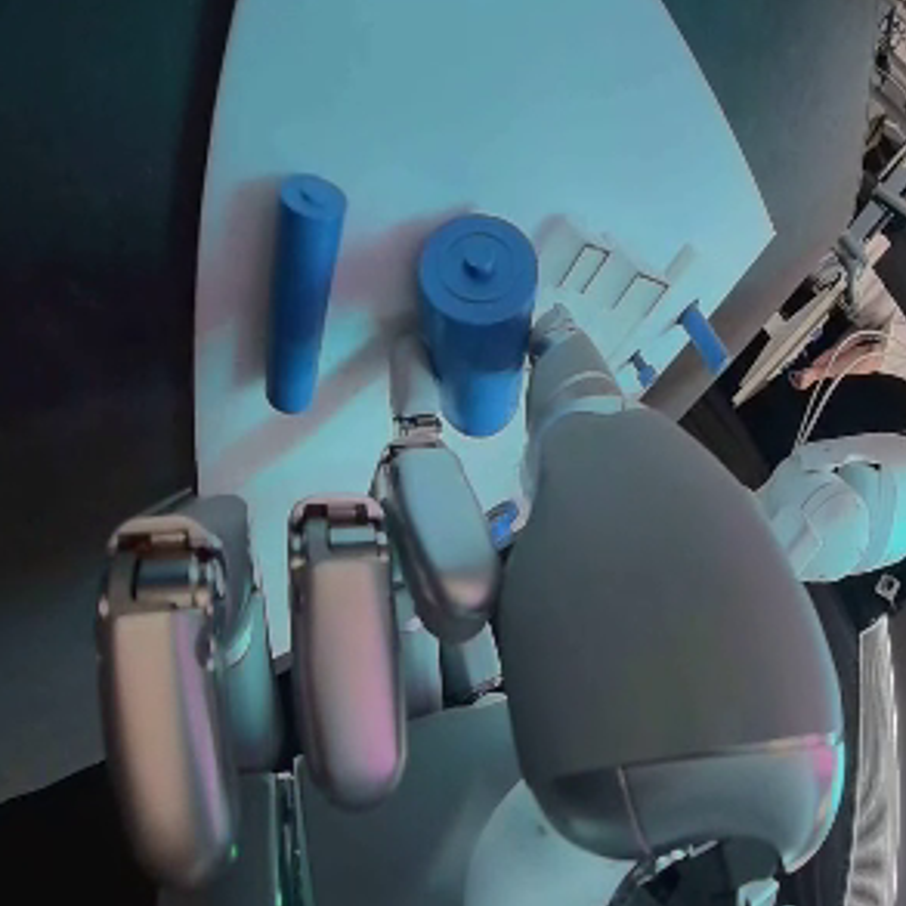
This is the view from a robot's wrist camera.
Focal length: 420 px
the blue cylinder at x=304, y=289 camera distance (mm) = 84
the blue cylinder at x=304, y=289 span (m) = 0.051
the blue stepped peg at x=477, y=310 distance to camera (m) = 0.105
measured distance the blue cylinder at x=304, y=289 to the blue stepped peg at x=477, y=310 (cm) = 4.3
